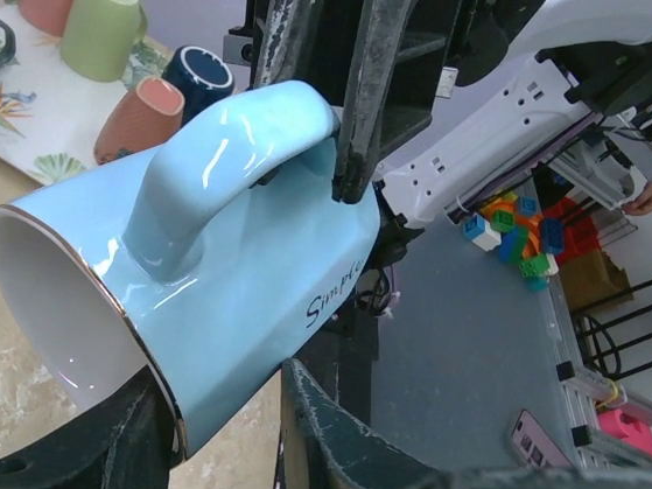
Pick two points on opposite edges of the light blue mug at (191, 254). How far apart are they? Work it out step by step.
Real span ≈ 6.6 cm
Endpoints: (143, 152), (256, 390)
Span in pixels = sqrt((256 - 143)^2 + (390 - 152)^2) = 263 px
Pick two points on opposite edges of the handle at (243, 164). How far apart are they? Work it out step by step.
Real span ≈ 4.7 cm
Endpoints: (125, 229), (334, 116)
Span in pixels = sqrt((334 - 125)^2 + (229 - 116)^2) = 238 px
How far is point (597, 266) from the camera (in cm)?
242.6
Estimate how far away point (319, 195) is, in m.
0.135
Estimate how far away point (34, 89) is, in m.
0.571
